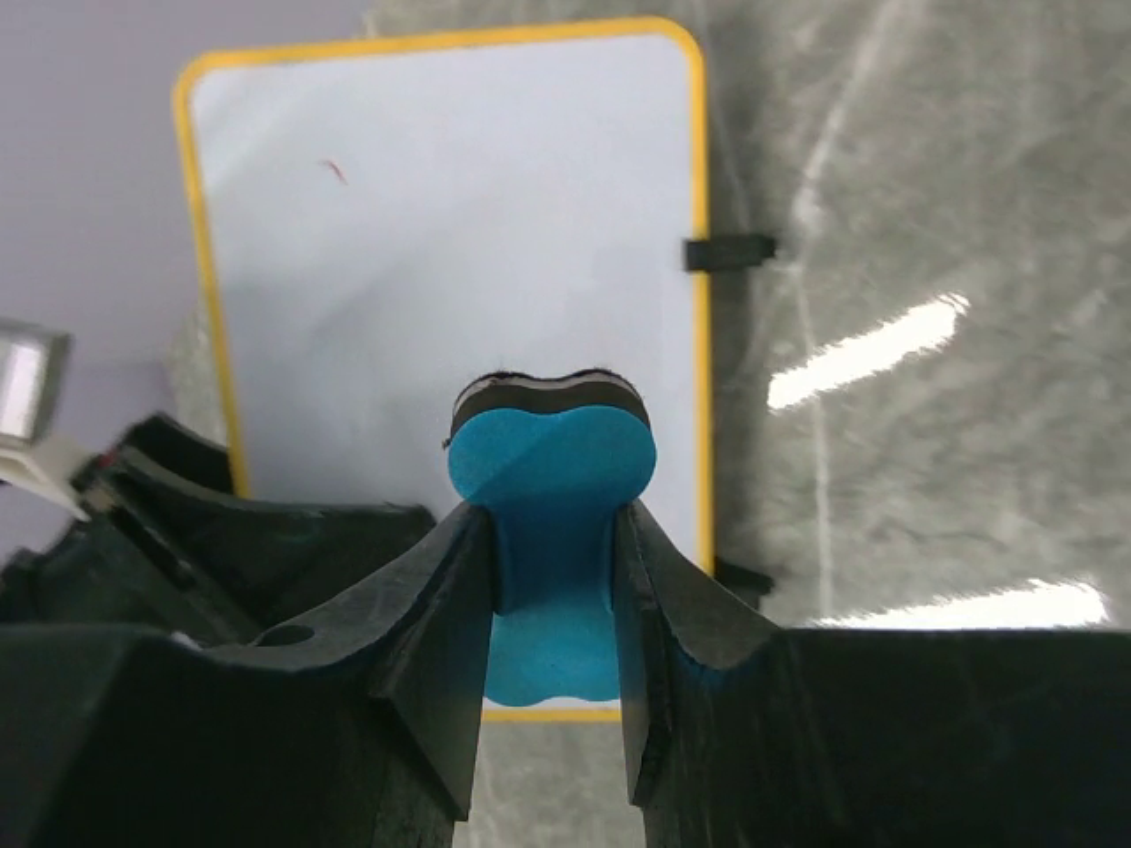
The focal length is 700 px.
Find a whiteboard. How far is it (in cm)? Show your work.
Position in the image: (430, 212)
Edge pixels: (209, 306), (706, 291)
Apparent size = √((706 − 209)² + (306 − 291)²) = 497 px
Physical size ≈ 20.7 cm
Distance from the camera = focal length × physical size / apparent size = 700 × 20.7 / 497 = 29.2 cm
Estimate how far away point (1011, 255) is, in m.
0.23
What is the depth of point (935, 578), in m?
0.27
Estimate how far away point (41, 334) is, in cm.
24.6
